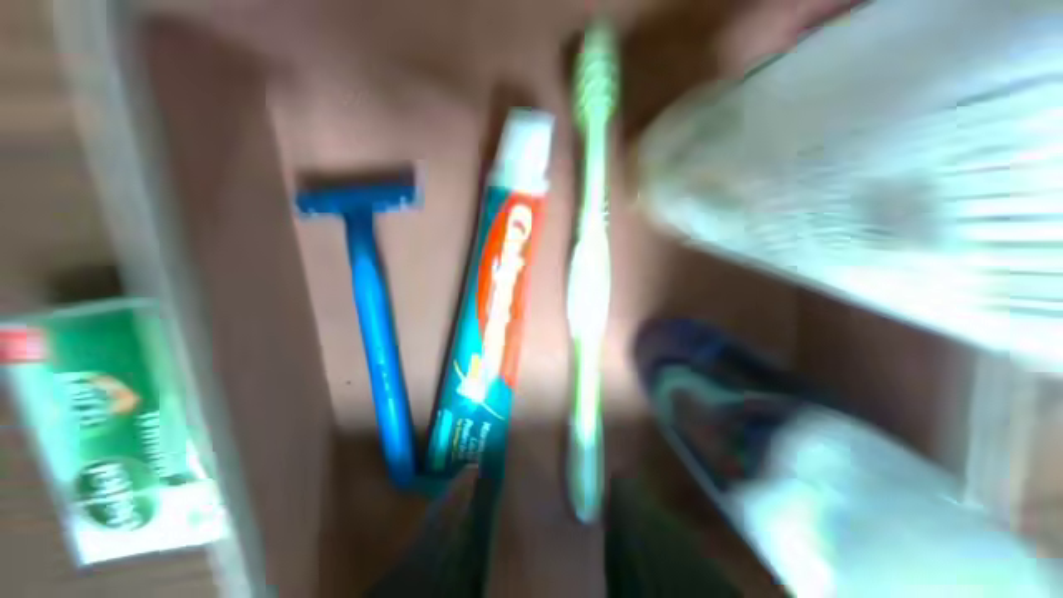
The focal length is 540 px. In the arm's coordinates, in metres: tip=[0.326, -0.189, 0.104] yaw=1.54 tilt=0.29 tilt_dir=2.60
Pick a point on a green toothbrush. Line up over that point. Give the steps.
Green toothbrush: at (587, 283)
Spot straight below the gripper: (490, 334)
Error right in the image ≈ 0.037 m
Error up in the image ≈ 0.017 m
Image right, in the arm's axes = (cos(yaw), sin(yaw)) = (cos(1.54), sin(1.54)) = (0.031, 1.000)
Image up, in the arm's axes = (-sin(yaw), cos(yaw)) = (-1.000, 0.031)
Move = error right × image right + error up × image up = 0.037 × (0.031, 1.000) + 0.017 × (-1.000, 0.031) = (-0.016, 0.038) m
Goal = tip + move = (0.326, -0.189) + (-0.016, 0.038) = (0.310, -0.151) m
Distance to move = √((-0.016)² + 0.038²) = 0.041 m
Already lined up (within 0.02 m)? 0.041 ≥ 0.02, so no
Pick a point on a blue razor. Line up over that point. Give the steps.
Blue razor: at (376, 333)
Spot straight below the gripper: (490, 334)
Error right in the image ≈ -0.041 m
Error up in the image ≈ 0.001 m
Image right, in the arm's axes = (cos(yaw), sin(yaw)) = (cos(1.54), sin(1.54)) = (0.031, 1.000)
Image up, in the arm's axes = (-sin(yaw), cos(yaw)) = (-1.000, 0.031)
Move = error right × image right + error up × image up = -0.041 × (0.031, 1.000) + 0.001 × (-1.000, 0.031) = (-0.002, -0.041) m
Goal = tip + move = (0.326, -0.189) + (-0.002, -0.041) = (0.324, -0.230) m
Distance to move = √((-0.002)² + (-0.041)²) = 0.041 m
Already lined up (within 0.02 m)? 0.041 ≥ 0.02, so no
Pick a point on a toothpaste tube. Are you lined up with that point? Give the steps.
Toothpaste tube: at (489, 318)
Spot straight below the gripper: (490, 334)
Error right in the image ≈ 0.000 m
Error up in the image ≈ 0.006 m
Image right, in the arm's axes = (cos(yaw), sin(yaw)) = (cos(1.54), sin(1.54)) = (0.031, 1.000)
Image up, in the arm's axes = (-sin(yaw), cos(yaw)) = (-1.000, 0.031)
Move = error right × image right + error up × image up = 0.000 × (0.031, 1.000) + 0.006 × (-1.000, 0.031) = (-0.006, 0.000) m
Goal = tip + move = (0.326, -0.189) + (-0.006, 0.000) = (0.320, -0.189) m
Distance to move = √((-0.006)² + 0.000²) = 0.006 m
Lined up (within 0.02 m)? 0.006 < 0.02, so yes
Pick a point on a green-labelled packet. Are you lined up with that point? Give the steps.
Green-labelled packet: at (118, 429)
Spot straight below the gripper: (490, 334)
Error right in the image ≈ -0.119 m
Error up in the image ≈ -0.023 m
Image right, in the arm's axes = (cos(yaw), sin(yaw)) = (cos(1.54), sin(1.54)) = (0.031, 1.000)
Image up, in the arm's axes = (-sin(yaw), cos(yaw)) = (-1.000, 0.031)
Move = error right × image right + error up × image up = -0.119 × (0.031, 1.000) + (-0.023) × (-1.000, 0.031) = (0.019, -0.120) m
Goal = tip + move = (0.326, -0.189) + (0.019, -0.120) = (0.345, -0.309) m
Distance to move = √(0.019² + (-0.120)²) = 0.121 m
Lined up (within 0.02 m)? 0.121 ≥ 0.02, so no
